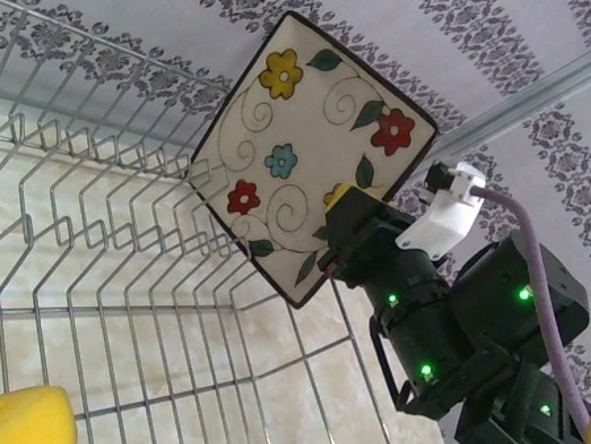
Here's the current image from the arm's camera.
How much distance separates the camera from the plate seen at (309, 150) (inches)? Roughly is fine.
19 in

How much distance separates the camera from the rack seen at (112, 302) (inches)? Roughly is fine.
18 in

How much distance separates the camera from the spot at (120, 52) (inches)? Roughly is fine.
19 in

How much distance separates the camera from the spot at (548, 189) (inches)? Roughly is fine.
31 in

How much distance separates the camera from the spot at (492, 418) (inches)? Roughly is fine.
12 in

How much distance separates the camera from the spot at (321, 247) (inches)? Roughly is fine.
19 in

